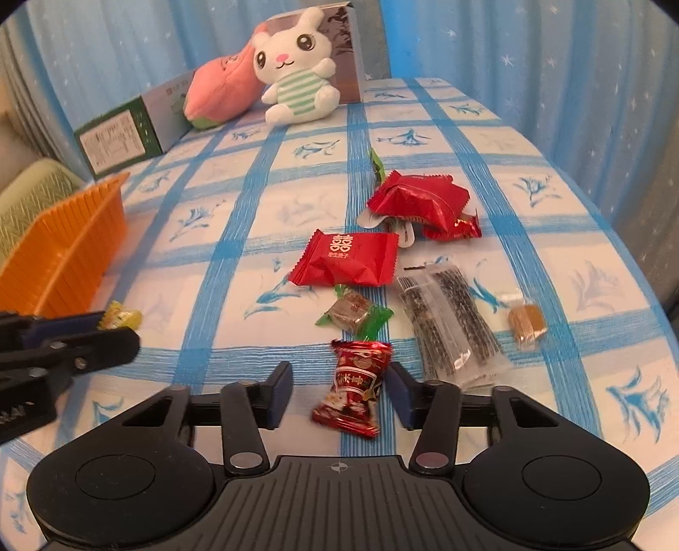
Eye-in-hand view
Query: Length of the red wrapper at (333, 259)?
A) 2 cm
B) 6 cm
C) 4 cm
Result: B
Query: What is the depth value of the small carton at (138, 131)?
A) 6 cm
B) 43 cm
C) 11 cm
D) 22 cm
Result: B
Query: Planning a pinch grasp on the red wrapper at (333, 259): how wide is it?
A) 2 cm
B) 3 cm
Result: B
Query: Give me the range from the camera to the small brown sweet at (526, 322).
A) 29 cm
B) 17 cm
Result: B
